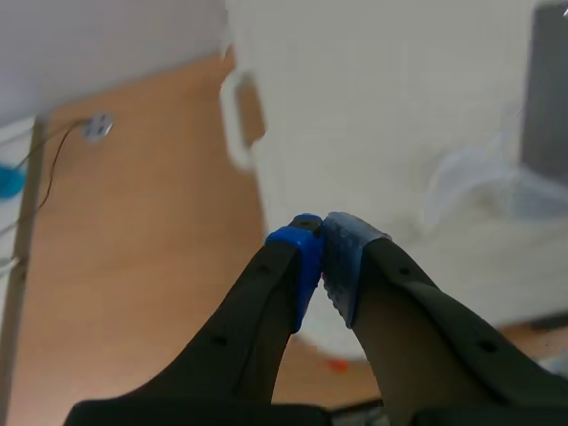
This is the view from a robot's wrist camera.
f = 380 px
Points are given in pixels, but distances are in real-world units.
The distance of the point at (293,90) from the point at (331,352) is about 26.6 cm.
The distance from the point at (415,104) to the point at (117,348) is 51.4 cm.
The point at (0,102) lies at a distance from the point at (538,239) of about 99.3 cm.
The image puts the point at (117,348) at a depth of 54.8 cm.
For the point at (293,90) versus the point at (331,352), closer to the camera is the point at (331,352).
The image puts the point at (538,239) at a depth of 29.2 cm.
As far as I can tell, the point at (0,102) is 80.7 cm from the camera.
